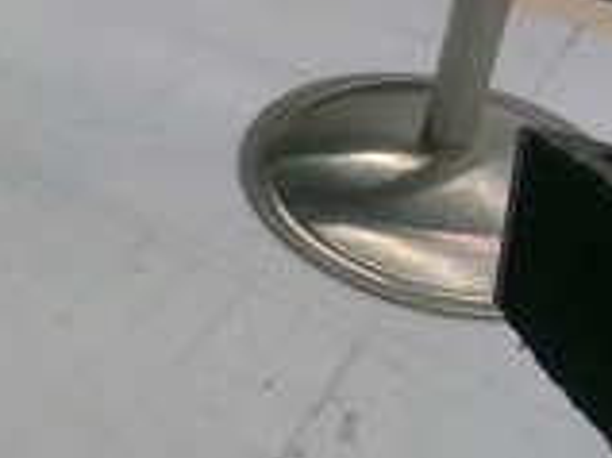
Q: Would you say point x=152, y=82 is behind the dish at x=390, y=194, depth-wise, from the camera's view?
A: yes
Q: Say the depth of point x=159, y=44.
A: 39.2 cm
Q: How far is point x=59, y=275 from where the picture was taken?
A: 26.6 cm
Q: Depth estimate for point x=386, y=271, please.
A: 28.6 cm
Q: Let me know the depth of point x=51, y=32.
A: 39.0 cm
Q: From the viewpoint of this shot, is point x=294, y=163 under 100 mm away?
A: no
